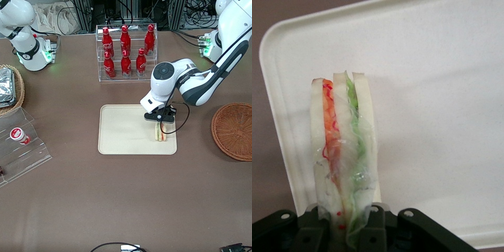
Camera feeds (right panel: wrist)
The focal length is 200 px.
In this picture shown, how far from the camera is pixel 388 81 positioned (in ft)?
0.69

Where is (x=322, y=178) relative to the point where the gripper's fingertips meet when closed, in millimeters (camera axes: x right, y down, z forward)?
(-9, -26, -53)

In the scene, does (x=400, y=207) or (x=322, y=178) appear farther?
(x=400, y=207)

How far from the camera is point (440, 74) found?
0.686ft

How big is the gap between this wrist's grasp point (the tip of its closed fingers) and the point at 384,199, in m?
0.07

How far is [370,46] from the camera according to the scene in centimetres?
20.7

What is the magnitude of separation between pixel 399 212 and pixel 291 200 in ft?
0.55

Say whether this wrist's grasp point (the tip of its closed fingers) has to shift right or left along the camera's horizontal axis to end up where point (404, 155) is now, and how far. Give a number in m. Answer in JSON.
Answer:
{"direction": "right", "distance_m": 0.049}

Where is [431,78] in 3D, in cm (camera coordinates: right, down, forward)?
(5.4, -4.8, 21.0)

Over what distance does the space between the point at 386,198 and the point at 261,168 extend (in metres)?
0.15

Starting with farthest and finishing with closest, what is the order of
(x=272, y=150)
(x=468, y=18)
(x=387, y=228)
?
1. (x=272, y=150)
2. (x=468, y=18)
3. (x=387, y=228)

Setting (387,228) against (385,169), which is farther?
(385,169)

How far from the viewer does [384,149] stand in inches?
8.61

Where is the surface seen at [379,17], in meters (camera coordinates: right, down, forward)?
(0.001, -0.108, 0.203)

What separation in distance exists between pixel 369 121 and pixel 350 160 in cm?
2.8

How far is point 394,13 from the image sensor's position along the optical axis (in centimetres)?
20.3

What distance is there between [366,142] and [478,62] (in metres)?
0.15

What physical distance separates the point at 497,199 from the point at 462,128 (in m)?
0.09

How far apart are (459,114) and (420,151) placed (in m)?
0.06

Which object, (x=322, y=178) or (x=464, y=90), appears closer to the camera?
(x=322, y=178)

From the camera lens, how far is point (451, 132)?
0.708 feet

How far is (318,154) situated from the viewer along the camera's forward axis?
0.368ft

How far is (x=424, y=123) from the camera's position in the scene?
0.21 meters

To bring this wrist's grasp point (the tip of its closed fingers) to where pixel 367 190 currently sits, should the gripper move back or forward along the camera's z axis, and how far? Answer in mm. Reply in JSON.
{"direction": "back", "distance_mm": 50}

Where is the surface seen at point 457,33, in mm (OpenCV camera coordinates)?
(77, -91, 204)

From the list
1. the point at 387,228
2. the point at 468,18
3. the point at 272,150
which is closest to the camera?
the point at 387,228

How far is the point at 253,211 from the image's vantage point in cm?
23.4
